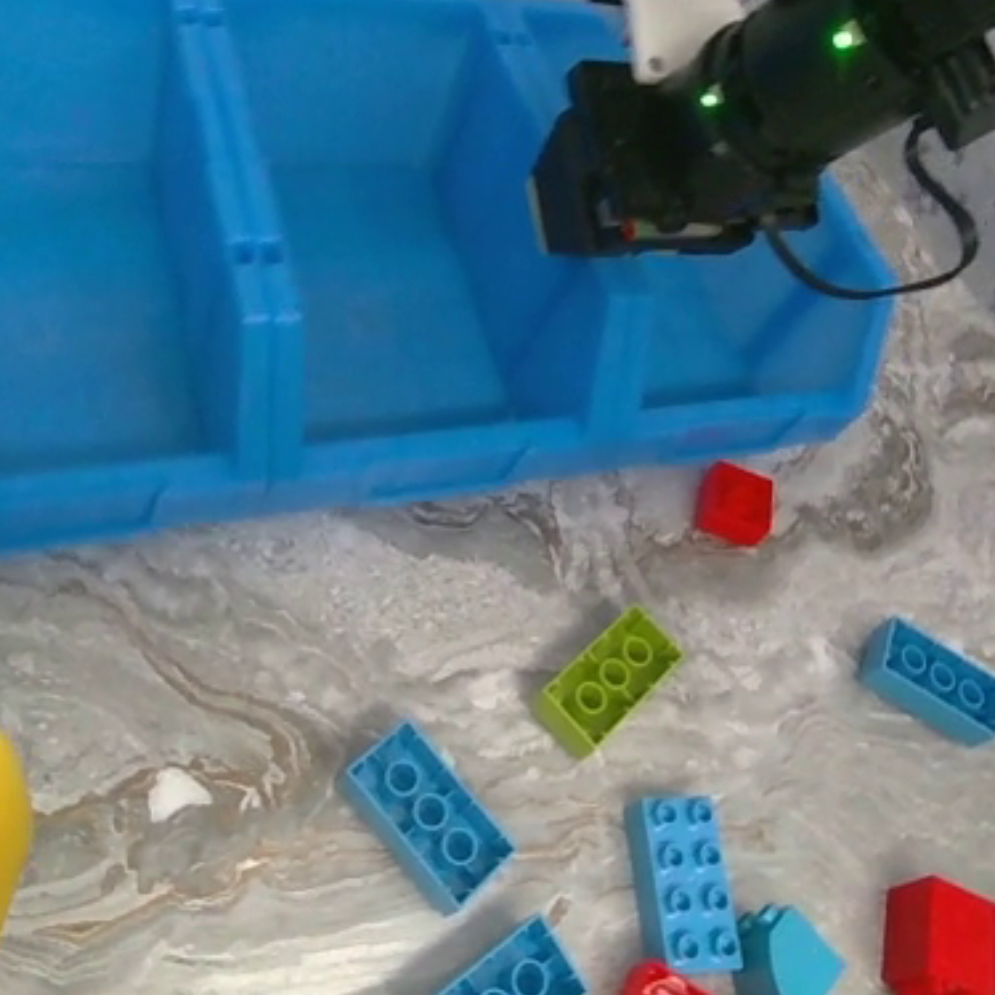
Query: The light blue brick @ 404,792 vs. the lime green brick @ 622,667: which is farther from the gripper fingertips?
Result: lime green brick
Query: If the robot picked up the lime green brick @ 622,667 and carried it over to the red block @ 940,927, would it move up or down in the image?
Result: down
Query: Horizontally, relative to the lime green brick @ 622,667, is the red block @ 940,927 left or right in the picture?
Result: right
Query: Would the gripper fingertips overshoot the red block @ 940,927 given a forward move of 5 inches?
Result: No
